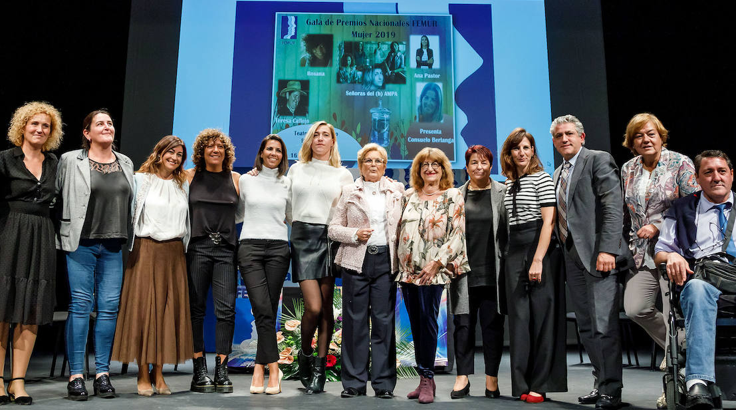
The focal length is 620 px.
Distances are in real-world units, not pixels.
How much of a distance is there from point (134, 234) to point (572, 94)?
3.97 metres

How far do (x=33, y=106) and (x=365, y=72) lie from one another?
9.48ft

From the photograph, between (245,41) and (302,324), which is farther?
(245,41)

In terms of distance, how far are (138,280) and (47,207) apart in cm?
58

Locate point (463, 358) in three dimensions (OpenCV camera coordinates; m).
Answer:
(0.50, 0.80, 3.27)

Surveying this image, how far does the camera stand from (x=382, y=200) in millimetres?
3367

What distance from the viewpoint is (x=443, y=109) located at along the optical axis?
5355 mm

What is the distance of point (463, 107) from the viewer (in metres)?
5.38

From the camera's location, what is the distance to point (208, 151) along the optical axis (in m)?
3.44

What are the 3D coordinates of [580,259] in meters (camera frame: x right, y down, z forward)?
(1.04, 0.27, 3.03)

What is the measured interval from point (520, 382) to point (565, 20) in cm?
372

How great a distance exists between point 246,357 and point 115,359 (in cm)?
133

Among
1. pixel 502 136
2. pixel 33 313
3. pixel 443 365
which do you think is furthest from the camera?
pixel 502 136

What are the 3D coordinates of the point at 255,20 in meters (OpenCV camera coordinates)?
(-1.01, -1.66, 5.51)

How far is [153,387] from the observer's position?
11.2 feet

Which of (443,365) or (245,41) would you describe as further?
(245,41)

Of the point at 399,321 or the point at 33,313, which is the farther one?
the point at 399,321

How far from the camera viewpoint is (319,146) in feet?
11.6

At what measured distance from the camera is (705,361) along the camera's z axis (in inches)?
96.8

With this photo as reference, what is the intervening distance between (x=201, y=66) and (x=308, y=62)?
96cm

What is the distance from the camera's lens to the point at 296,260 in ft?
11.1

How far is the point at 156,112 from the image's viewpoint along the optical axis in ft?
17.8

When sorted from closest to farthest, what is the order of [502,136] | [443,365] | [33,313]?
[33,313] → [443,365] → [502,136]
